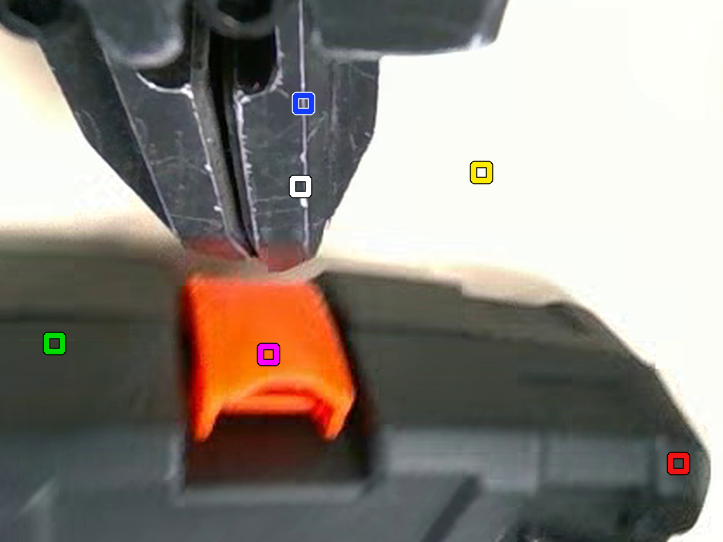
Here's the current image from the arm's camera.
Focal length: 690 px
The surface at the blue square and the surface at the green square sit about 7.9 centimeters from each other.
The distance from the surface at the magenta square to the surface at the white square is 5.4 centimeters.
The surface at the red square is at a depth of 15.8 centimeters.
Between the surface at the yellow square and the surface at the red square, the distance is 7.8 centimeters.
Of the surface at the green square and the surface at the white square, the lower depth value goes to the surface at the white square.
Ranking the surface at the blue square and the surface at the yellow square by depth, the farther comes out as the surface at the yellow square.
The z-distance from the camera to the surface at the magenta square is 11.9 centimeters.
